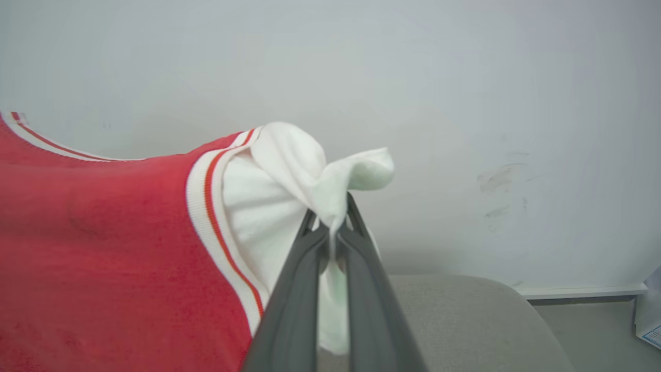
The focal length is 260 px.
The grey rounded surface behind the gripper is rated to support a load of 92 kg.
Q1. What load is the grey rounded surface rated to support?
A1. 92 kg

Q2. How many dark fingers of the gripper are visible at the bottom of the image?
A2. Two fingers

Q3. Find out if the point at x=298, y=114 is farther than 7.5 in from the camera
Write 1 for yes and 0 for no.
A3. 1

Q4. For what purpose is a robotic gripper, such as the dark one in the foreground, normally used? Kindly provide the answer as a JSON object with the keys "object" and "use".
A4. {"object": "gripper", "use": "grasping and holding objects"}

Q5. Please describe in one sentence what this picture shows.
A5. A dark gripper is positioned at a bunched piece of white fabric joined to red fabric with striped trim, in front of a pale, scuffed wall and a grey rounded surface.

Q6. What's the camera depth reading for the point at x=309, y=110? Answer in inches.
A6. 16.9 in

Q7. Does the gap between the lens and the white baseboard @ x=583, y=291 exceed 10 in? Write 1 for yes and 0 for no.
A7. 1

